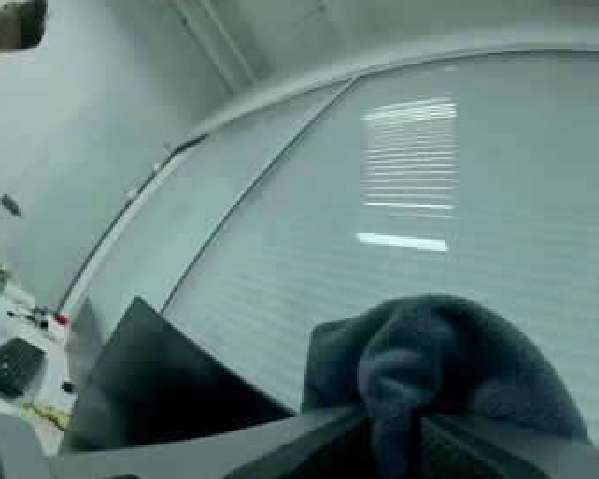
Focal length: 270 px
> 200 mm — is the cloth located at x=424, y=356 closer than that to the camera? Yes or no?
yes
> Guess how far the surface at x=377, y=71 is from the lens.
109.2 cm
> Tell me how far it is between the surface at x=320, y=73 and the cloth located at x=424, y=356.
175.6 cm
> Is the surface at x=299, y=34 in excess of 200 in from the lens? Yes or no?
no
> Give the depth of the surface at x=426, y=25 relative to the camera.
136.0 cm
